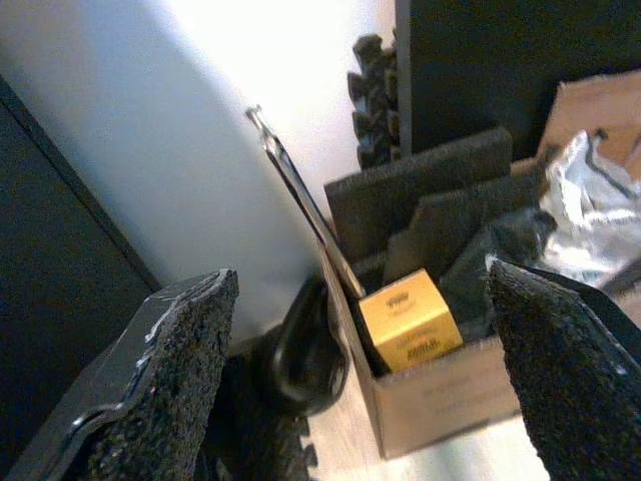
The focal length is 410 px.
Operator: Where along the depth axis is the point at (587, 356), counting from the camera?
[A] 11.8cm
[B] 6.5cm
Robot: B
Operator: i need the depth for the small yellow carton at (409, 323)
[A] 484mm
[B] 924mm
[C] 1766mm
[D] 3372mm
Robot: A
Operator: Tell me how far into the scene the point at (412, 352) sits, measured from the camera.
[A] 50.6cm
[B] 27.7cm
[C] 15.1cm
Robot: A
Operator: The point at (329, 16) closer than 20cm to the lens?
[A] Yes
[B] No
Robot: B
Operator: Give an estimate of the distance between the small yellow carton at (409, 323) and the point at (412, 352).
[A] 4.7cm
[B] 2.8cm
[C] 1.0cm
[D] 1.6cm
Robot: A
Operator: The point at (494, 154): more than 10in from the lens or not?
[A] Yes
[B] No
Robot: A
